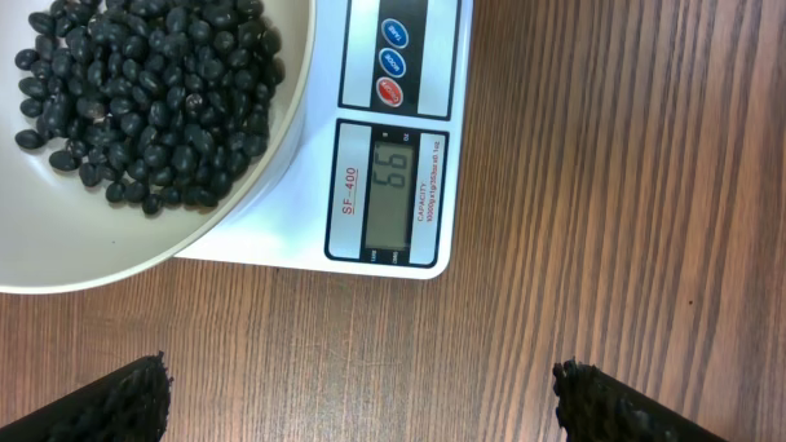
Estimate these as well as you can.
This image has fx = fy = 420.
How far is the display from the end of the gripper fingers?
Answer:
around 118 millimetres
Could you tell me how far to the left or right the bowl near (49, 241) is from the fingers?
Answer:
124 millimetres left
What is the projected distance from the fingertips to the scale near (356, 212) along the approach direction?
Answer:
around 116 millimetres
Along the approach direction, how far must the gripper still advance to reach the bowl?
Answer:
around 71 millimetres
How far is the scale displaced sideways from the gripper fingers?
Answer:
8 millimetres left
